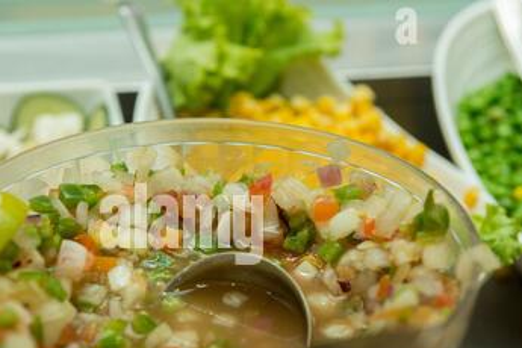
- Less than 770 mm from the camera: is that where the spot at (351, 5) is? Return a boolean.
- false
- Next, the distance between the white plastic container at (339, 88) and the spot at (312, 139). A rough figure will do.
- 318 mm
- how about the white plastic container at (339, 88), is it farther than 2000 mm from the camera
Return a boolean.
- false
- Estimate depth: the large glass bowl of salad at (209, 338). A rough figure will do.
- 647 mm
